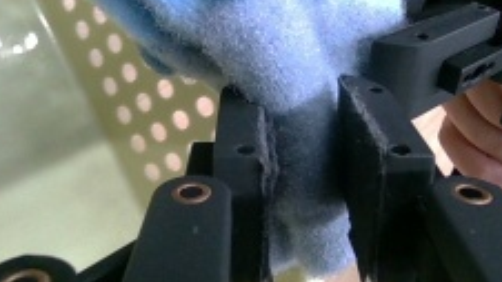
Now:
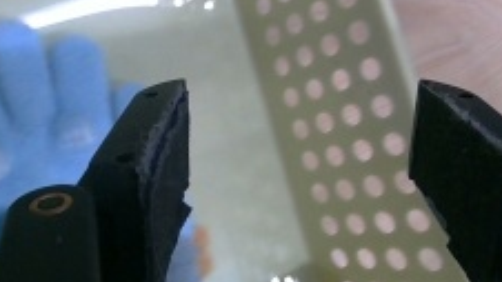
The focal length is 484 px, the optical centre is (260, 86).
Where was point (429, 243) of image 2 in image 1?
hidden
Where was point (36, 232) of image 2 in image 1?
on the gripper
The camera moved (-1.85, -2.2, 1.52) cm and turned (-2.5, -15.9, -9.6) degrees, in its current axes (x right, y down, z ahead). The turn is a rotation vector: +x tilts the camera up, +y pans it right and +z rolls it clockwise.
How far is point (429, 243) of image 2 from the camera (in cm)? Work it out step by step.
In image 1: hidden, so can't triangulate
Depth ≈ 18.1 cm
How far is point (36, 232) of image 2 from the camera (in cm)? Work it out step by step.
In image 1: it moves with the camera, so can't triangulate
Depth ≈ 6.0 cm
